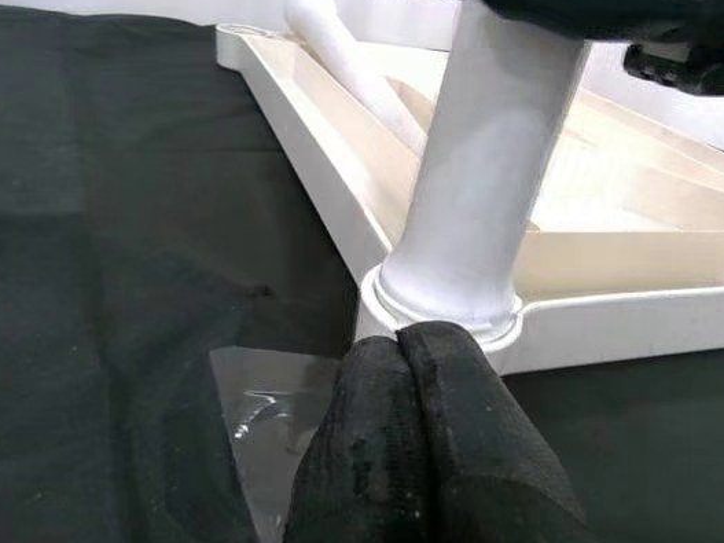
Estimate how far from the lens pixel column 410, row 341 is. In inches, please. approx. 3.4 in
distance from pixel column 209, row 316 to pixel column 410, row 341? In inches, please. approx. 5.4 in
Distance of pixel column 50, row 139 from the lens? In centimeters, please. approx. 31.0 cm
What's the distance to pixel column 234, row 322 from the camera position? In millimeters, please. approx. 206 mm
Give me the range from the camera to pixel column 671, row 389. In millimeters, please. approx. 219 mm
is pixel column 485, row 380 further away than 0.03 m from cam yep
